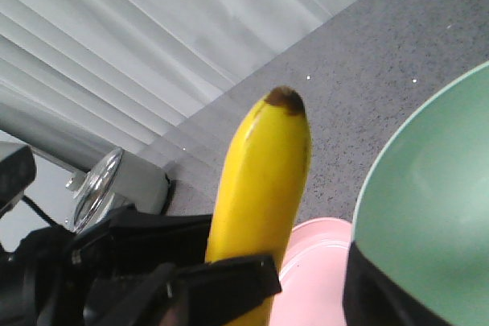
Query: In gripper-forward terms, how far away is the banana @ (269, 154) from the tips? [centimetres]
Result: 4.6 centimetres
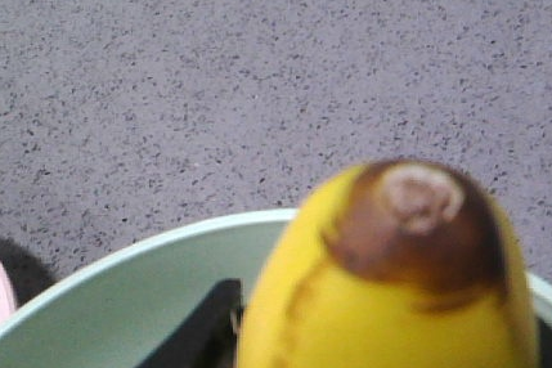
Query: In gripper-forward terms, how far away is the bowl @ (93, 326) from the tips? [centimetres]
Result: 4.3 centimetres
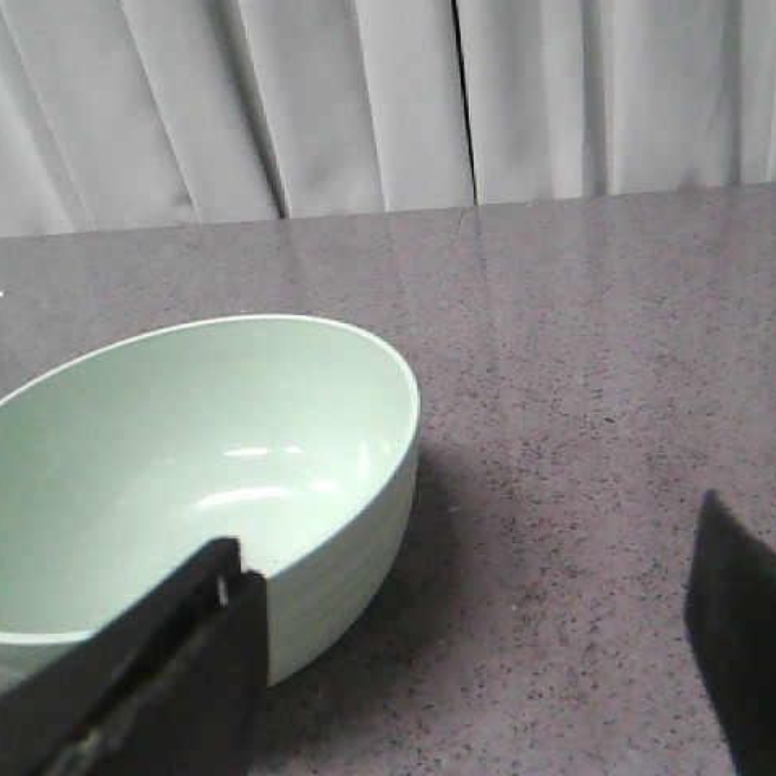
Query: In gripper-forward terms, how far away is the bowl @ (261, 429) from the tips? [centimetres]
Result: 27.4 centimetres
